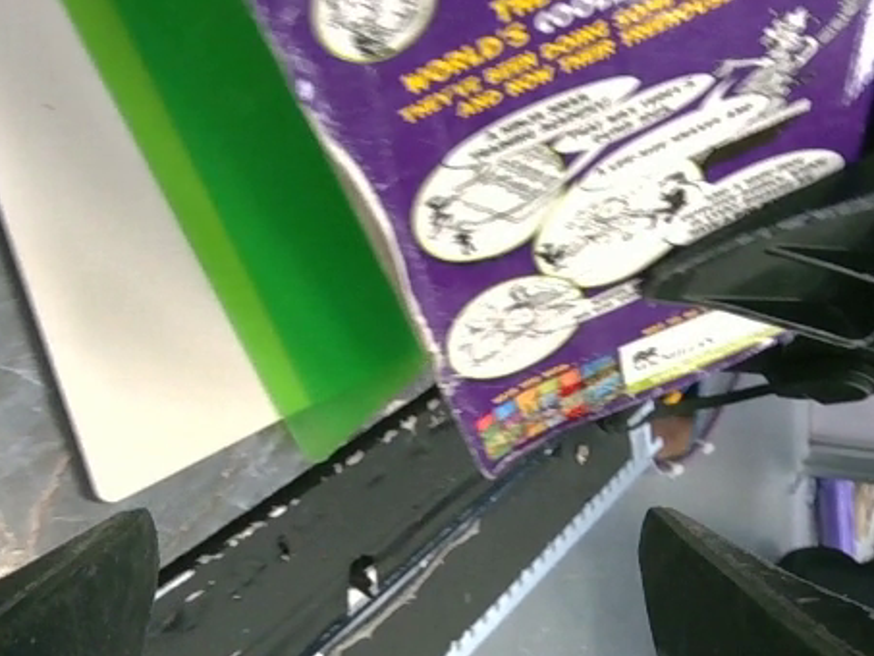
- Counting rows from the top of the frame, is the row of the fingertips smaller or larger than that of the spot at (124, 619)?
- The row number is smaller for the fingertips.
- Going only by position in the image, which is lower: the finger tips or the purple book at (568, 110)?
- In the image, the finger tips appear lower than the purple book at (568, 110).
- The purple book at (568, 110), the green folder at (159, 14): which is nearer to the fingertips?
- Pretty sure it's the purple book.
